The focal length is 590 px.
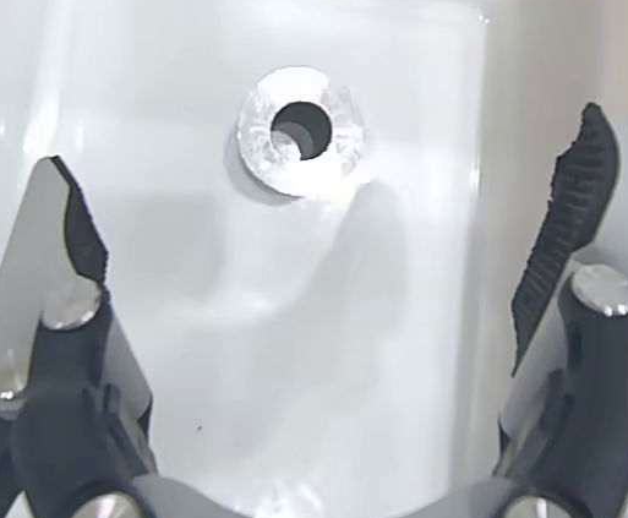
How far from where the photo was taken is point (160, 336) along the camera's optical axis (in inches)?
8.85

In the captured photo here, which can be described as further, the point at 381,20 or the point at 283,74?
the point at 381,20

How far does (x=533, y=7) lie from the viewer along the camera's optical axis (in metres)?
0.20

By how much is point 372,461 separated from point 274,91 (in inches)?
5.67

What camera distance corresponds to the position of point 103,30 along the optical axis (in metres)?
0.21

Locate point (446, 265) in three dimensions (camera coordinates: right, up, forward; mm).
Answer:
(50, -2, 230)

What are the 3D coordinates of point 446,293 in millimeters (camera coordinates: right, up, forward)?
(50, -13, 231)

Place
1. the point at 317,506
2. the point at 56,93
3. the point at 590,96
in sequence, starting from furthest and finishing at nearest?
the point at 317,506 > the point at 56,93 > the point at 590,96

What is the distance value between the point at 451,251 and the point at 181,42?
13.0 centimetres

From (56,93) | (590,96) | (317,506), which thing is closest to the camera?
(590,96)

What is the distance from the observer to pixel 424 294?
0.23 m

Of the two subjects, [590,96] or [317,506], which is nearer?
[590,96]

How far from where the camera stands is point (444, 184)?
0.23 metres

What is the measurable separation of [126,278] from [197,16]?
0.10m

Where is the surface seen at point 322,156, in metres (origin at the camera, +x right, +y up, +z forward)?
(0.002, 0.030, 0.171)

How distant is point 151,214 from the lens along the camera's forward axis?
8.65 inches

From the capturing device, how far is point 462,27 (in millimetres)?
220

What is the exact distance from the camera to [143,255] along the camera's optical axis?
0.22m

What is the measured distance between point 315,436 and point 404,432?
0.03m

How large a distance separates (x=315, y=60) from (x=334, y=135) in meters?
0.06

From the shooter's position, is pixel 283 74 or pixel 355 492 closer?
pixel 283 74

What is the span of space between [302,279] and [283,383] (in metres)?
0.04

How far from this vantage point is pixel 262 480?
23.3 cm
